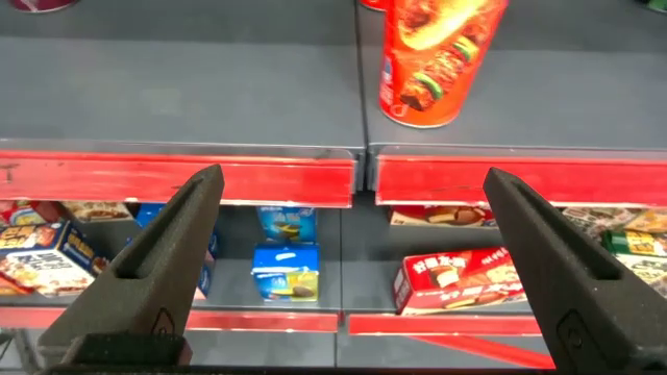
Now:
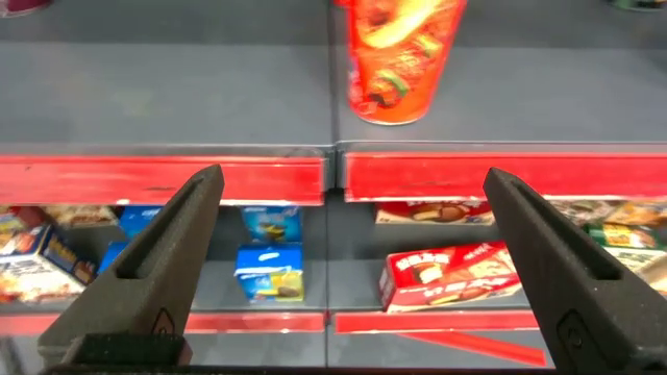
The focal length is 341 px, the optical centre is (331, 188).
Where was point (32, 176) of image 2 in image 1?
[64, 172]
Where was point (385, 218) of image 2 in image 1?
[399, 220]
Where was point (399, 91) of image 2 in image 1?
[434, 93]
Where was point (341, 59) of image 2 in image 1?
[369, 61]
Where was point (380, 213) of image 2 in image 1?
[395, 214]
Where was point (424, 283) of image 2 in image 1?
[441, 287]
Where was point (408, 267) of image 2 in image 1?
[424, 270]
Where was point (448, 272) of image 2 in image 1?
[465, 276]
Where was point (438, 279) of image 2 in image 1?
[455, 283]
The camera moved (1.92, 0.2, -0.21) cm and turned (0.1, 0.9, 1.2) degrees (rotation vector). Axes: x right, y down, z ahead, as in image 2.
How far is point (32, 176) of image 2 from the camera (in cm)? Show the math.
In image 1: (64, 172)
Lens distortion: small
Corrected for the turn = (64, 172) rotated by (-0.1, -0.9, -1.2) degrees = (55, 178)
Shift in x = 55 - 32 = 23 px
Pixels from centre = 55 - 331 = -276 px
Depth = (focal length * move right - pixels from centre * move ahead) / shift = (341 * 1.92 - (-276) * (-0.21)) / 23 = (654.72 - 57.96) / 23 = 596.76 / 23 = 25.9 cm
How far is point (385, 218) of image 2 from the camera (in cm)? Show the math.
In image 1: (399, 220)
Lens distortion: small
Corrected for the turn = (399, 220) rotated by (-0.1, -0.9, -1.2) degrees = (394, 219)
Shift in x = 394 - 385 = 9 px, too small to triangulate
Estimated depth ≈ 66.7 cm
